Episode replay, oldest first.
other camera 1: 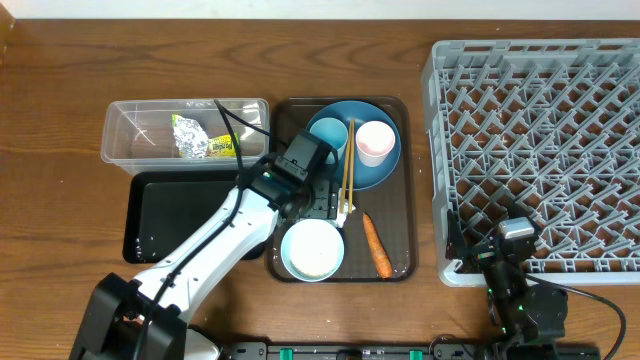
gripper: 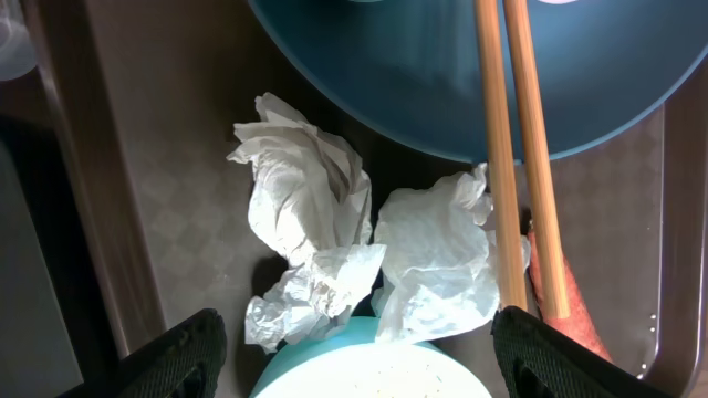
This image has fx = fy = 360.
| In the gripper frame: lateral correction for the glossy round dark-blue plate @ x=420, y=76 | Right. |
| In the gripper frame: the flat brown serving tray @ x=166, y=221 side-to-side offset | 8.4 centimetres left. |
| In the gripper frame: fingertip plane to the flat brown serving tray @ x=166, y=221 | 6.8 centimetres. |
